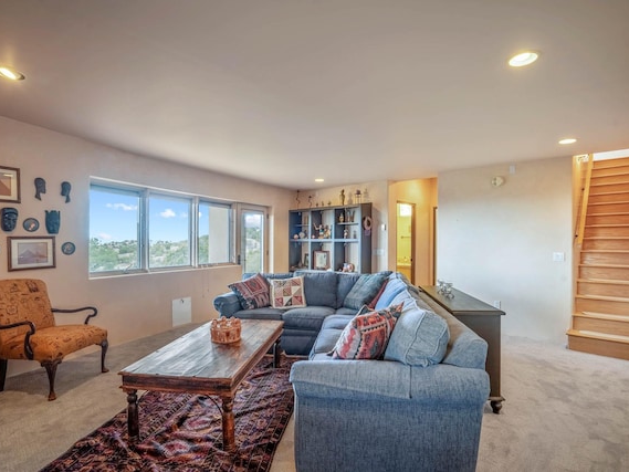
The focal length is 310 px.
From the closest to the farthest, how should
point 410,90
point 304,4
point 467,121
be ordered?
1. point 304,4
2. point 410,90
3. point 467,121

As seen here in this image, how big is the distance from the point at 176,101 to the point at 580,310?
5.22 m

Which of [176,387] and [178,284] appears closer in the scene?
[176,387]

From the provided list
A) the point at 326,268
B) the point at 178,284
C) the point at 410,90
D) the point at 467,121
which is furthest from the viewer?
the point at 326,268

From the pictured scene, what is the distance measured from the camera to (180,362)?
2.09 metres

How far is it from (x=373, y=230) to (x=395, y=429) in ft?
14.5

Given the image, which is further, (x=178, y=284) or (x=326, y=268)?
(x=326, y=268)

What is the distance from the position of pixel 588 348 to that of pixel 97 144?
6279 mm

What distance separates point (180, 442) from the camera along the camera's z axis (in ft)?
6.43

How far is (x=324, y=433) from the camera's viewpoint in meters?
1.59

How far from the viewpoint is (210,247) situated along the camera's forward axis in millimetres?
5362

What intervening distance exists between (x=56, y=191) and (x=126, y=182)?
77cm

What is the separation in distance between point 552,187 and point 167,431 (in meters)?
4.92

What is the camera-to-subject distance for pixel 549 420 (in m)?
2.16

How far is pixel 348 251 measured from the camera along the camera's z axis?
20.2 feet

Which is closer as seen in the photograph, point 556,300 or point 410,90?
point 410,90

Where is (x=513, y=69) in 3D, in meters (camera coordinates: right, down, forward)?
(1.27, -1.07, 1.91)

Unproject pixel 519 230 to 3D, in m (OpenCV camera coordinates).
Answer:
(2.86, -0.08, 4.17)

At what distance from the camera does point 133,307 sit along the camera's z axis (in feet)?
13.2

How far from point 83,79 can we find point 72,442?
2.41 metres

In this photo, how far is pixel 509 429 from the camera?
2.07 meters

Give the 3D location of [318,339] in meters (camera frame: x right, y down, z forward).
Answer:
(0.04, 0.89, 2.61)

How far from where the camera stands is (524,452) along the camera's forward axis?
1844mm
